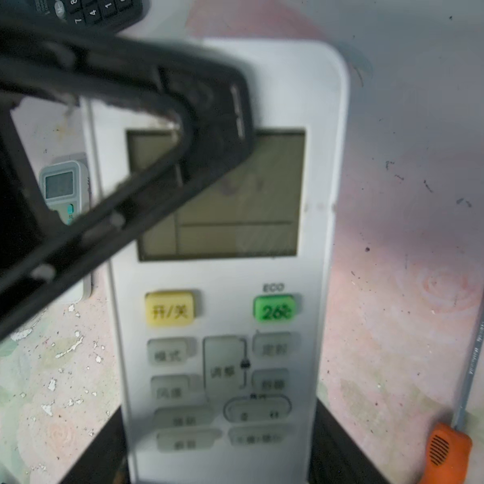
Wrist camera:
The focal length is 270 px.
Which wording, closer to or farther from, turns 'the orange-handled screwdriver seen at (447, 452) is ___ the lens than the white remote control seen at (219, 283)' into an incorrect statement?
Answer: closer to
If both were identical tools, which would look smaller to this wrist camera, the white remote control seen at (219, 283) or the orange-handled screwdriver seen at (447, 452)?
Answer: the orange-handled screwdriver
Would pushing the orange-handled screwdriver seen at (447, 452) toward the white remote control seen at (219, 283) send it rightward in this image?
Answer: no
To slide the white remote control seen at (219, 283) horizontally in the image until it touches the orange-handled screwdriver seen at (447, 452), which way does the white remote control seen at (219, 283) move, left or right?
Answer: right
